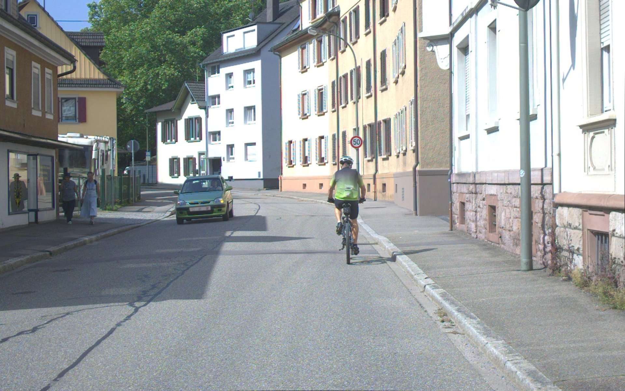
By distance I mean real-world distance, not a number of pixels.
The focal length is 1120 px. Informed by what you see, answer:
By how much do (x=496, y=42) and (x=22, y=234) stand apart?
12.8 meters

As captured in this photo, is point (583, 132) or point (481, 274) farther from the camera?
point (481, 274)

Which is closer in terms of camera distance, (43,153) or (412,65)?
(43,153)

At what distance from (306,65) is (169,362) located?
61083mm

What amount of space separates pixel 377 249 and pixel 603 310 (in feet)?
34.3

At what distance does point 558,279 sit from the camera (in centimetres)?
1350

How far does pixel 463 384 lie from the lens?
26.5ft

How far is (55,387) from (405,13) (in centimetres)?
3746

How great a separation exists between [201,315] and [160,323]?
0.72m

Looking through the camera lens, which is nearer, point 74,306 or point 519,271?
point 74,306

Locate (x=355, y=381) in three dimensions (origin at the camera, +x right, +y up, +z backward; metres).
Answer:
(0.33, -1.38, -8.15)

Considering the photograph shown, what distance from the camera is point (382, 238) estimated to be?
24316 mm

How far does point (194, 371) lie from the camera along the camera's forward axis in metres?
8.58

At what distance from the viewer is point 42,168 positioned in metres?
33.4

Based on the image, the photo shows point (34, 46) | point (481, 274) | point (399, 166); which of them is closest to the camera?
point (481, 274)

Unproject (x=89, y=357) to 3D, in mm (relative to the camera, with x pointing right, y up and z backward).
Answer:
(-1834, -1367, -9256)

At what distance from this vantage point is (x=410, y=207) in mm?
37056

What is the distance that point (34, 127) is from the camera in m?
31.6

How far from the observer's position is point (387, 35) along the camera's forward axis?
48.1 metres

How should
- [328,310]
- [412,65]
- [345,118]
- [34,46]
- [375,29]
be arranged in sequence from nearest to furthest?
[328,310] → [34,46] → [412,65] → [375,29] → [345,118]

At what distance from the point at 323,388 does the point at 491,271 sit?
7.64 meters

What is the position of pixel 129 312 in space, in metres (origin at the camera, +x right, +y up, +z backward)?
(-1.96, -1.30, -12.06)

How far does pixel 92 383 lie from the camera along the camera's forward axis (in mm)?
8152
